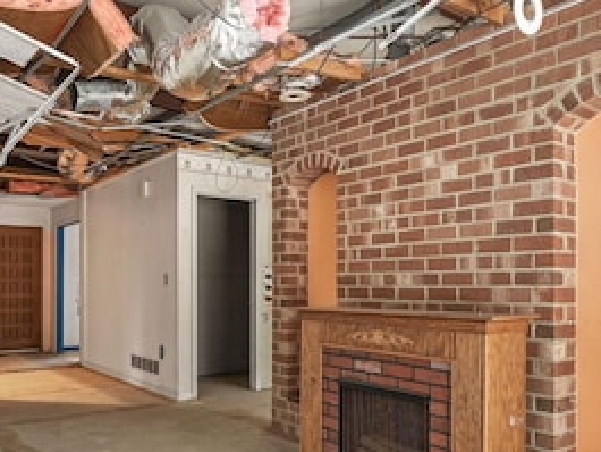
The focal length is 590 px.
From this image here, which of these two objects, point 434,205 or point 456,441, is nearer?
point 456,441

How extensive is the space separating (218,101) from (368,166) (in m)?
1.16

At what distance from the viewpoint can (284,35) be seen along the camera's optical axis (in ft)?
10.2

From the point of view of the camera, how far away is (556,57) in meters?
2.82

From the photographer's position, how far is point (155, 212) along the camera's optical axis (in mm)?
6397

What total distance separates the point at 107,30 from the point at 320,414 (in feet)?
7.70

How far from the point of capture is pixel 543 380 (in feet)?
8.96

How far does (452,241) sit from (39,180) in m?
6.58

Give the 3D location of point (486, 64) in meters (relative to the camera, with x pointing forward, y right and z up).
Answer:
(3.11, 0.94, 0.80)

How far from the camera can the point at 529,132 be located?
114 inches

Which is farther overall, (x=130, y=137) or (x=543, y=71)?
(x=130, y=137)

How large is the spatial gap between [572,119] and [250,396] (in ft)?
13.9

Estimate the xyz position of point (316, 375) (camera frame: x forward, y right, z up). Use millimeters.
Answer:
(3385, 91, -878)

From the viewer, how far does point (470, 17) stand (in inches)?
130

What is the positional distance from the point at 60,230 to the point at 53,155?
3245 millimetres

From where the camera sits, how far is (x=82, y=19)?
3.15 meters

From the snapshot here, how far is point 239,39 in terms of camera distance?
2.86 m

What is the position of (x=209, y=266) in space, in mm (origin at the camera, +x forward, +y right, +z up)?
(7738, -1192, -560)

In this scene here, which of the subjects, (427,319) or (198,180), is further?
(198,180)

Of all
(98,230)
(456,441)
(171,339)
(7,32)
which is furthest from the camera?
(98,230)

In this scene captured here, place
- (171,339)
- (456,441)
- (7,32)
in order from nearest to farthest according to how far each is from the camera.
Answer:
(456,441)
(7,32)
(171,339)

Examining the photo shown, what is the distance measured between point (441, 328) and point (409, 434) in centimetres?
59

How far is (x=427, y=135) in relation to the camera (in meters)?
3.40
